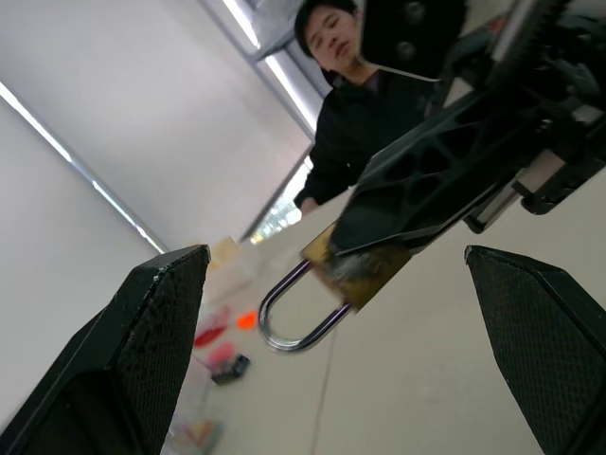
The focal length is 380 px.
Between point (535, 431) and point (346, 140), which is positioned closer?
point (535, 431)

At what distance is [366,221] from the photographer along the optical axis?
0.313 feet

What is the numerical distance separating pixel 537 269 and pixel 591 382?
0.072 feet

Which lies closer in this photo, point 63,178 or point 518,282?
point 518,282

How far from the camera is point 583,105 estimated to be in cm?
9.3

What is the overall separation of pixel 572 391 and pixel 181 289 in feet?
0.250

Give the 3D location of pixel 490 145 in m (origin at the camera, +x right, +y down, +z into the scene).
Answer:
(0.049, -0.022, 0.098)

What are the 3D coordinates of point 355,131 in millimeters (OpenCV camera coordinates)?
(133, -252, 973)

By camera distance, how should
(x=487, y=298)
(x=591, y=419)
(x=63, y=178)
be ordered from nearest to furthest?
(x=591, y=419) → (x=487, y=298) → (x=63, y=178)

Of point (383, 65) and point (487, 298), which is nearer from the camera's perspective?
point (487, 298)

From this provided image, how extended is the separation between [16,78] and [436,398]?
105.1cm

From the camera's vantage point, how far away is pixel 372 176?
0.318 ft

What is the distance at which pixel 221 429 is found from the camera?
0.368 metres

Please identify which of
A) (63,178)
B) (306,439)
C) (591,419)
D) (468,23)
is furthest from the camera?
(63,178)

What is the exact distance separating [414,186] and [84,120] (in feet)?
3.346

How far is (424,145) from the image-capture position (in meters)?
0.096

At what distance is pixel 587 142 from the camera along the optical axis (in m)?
0.094

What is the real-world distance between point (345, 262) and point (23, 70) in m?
1.065

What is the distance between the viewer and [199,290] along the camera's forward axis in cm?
9.2

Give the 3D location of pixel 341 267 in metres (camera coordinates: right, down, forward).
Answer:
(0.009, 0.010, 0.096)

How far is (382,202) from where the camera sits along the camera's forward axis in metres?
0.096

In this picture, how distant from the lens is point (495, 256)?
0.290 ft
